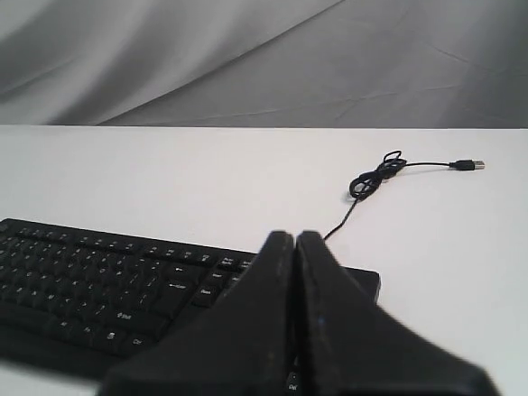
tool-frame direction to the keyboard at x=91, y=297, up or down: down
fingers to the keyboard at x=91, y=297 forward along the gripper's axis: 21 centimetres
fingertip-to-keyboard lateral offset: left 16 centimetres
